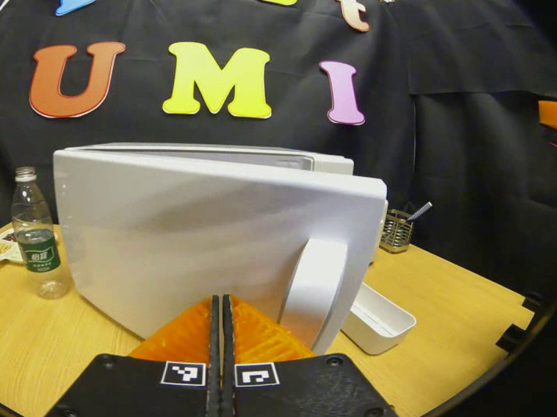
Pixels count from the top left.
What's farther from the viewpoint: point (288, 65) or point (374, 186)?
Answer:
point (288, 65)
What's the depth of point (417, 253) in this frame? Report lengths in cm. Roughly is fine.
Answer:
59
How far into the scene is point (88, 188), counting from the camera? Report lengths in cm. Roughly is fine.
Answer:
17
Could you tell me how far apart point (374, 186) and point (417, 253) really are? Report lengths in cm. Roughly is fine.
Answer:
59
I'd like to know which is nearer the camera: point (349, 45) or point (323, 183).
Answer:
point (323, 183)
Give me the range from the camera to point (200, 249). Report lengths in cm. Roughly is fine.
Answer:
15
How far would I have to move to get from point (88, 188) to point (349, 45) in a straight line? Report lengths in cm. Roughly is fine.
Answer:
108
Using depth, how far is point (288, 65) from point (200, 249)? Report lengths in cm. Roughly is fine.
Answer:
85
